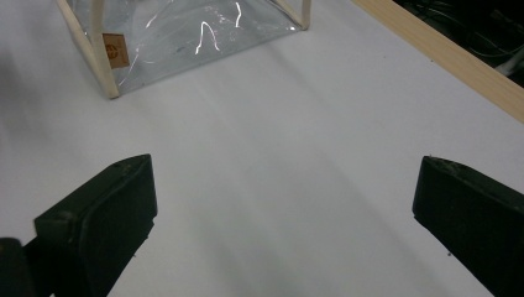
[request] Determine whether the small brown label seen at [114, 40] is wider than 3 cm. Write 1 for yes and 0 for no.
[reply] 0
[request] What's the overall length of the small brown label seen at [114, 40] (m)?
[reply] About 0.030 m
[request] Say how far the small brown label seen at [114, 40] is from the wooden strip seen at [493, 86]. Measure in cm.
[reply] About 43.8 cm
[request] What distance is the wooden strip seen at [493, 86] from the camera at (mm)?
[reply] About 338 mm
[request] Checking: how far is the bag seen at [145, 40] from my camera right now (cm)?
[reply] About 31.1 cm
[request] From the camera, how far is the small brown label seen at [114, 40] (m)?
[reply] About 0.240 m
